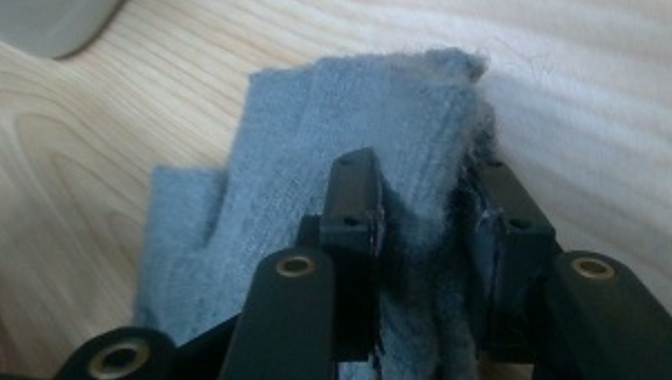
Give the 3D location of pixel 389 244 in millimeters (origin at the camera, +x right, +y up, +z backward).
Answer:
(10, -10, -88)

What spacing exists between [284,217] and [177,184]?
0.051 metres

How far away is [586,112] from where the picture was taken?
0.381 feet

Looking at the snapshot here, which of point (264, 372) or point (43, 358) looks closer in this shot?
point (264, 372)

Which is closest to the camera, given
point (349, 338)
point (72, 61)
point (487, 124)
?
point (349, 338)

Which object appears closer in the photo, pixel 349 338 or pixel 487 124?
pixel 349 338

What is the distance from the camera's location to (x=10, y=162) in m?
0.216

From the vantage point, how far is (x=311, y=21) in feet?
0.542

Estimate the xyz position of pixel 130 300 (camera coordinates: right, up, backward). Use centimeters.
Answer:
(-6.6, -3.6, -16.2)

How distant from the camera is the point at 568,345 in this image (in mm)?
61

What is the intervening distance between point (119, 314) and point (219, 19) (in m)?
0.111

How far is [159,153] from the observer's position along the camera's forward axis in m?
0.178

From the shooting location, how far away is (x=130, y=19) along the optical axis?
210mm

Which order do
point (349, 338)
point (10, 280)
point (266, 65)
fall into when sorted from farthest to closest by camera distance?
point (10, 280), point (266, 65), point (349, 338)

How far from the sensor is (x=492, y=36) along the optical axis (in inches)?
5.25

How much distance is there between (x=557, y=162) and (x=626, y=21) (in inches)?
1.64

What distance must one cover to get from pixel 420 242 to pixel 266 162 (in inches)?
2.35

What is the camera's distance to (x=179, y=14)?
19.7 cm

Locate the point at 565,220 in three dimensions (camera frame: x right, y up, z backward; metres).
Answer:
(0.055, -0.007, -0.112)

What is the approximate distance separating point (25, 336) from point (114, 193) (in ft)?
0.192

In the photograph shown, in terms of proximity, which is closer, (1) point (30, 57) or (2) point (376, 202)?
(2) point (376, 202)

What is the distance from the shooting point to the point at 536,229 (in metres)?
0.072
